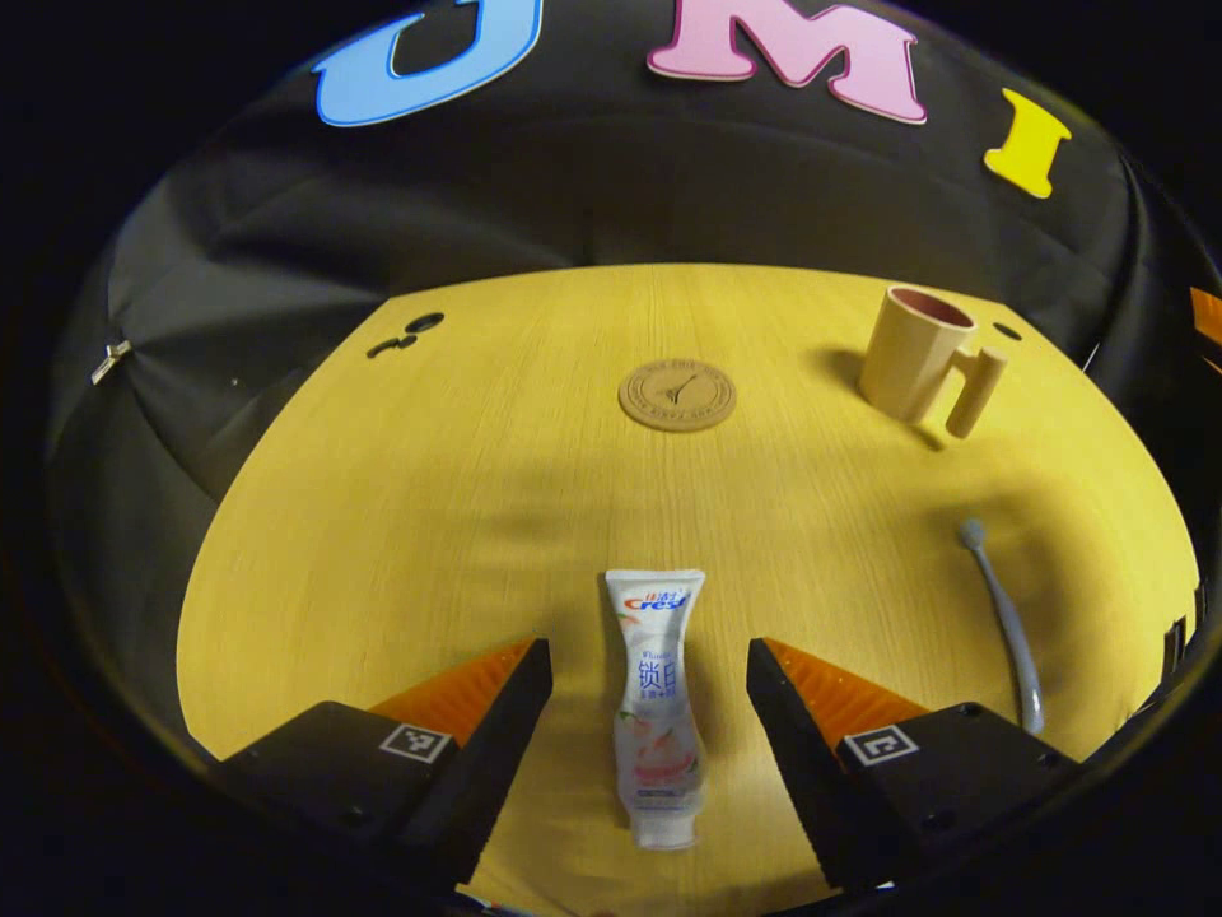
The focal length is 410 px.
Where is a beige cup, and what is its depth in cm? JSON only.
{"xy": [923, 329], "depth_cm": 22.9}
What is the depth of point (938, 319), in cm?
25.9
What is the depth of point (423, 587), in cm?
19.6
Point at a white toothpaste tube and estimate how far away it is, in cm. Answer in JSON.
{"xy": [657, 736], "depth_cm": 14.0}
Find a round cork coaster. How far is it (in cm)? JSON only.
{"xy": [674, 390], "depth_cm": 31.3}
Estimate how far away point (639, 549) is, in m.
0.219
